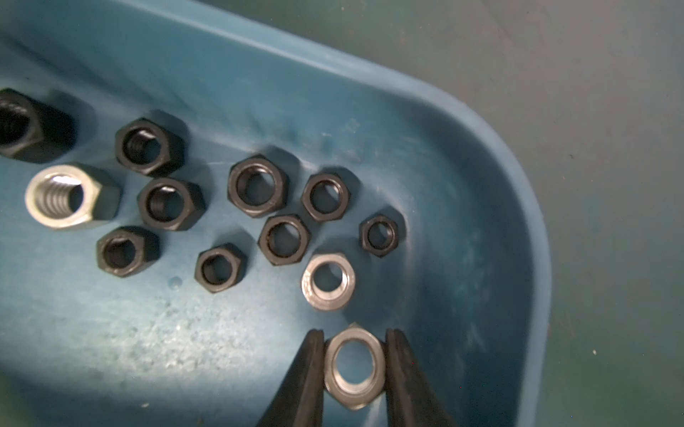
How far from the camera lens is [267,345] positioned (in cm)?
11.7

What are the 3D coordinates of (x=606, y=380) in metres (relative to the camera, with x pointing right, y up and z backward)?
(0.155, -0.096, -0.143)

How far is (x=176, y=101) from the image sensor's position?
102mm

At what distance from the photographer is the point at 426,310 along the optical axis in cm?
10.9

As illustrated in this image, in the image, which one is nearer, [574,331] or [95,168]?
[95,168]

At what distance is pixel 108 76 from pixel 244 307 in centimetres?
10.6

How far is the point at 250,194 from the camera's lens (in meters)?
0.115

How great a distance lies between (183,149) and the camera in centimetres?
11.3

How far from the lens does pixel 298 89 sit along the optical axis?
0.075 metres

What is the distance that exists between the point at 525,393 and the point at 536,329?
0.015 m

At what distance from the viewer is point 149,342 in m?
0.109

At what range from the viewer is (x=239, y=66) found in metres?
0.071

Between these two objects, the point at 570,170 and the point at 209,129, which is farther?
the point at 570,170

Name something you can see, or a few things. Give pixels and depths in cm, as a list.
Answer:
- silver nut [353, 369]: 12.0 cm

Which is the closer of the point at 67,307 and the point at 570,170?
the point at 67,307

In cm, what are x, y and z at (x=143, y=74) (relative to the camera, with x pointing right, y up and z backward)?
(-7.5, 4.6, -8.8)

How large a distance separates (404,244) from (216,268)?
0.092 meters

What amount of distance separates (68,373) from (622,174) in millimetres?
311
